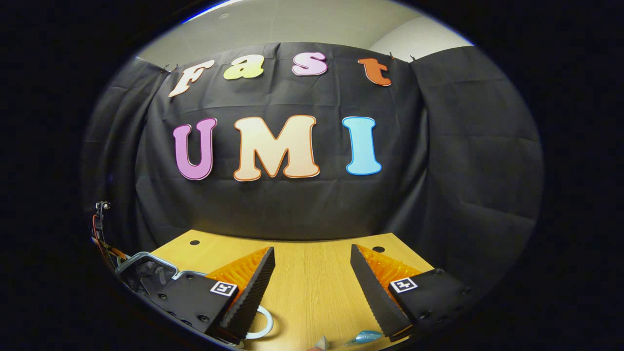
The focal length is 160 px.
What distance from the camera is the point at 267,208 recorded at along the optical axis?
638 mm

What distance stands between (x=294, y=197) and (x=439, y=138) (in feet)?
2.808

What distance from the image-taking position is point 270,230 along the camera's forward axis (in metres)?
0.655

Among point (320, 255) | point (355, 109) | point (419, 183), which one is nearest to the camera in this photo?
point (320, 255)

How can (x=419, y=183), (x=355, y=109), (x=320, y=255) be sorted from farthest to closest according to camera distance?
(x=419, y=183)
(x=355, y=109)
(x=320, y=255)

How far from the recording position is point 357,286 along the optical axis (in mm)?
372

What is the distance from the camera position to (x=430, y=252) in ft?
2.166

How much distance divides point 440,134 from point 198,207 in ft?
4.375

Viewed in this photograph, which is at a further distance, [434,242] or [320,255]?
[434,242]

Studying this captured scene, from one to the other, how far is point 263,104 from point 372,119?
0.506 m

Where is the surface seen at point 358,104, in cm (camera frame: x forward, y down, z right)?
(64.8, -41.1, 22.3)

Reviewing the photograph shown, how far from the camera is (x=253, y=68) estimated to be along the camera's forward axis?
1.838 feet

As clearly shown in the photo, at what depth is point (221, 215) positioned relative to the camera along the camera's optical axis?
60.9cm

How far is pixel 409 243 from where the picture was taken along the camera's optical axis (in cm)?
78.4

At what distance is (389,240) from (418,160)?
50.4 centimetres

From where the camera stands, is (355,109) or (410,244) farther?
(410,244)

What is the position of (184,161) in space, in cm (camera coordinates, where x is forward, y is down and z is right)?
(54.7, -9.5, -59.7)

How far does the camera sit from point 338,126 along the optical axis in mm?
649

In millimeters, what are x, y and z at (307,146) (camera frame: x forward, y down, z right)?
(632, -155, -20)

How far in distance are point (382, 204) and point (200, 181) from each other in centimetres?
86.9

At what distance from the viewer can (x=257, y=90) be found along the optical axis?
57.7 centimetres

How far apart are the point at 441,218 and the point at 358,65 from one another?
3.577 feet
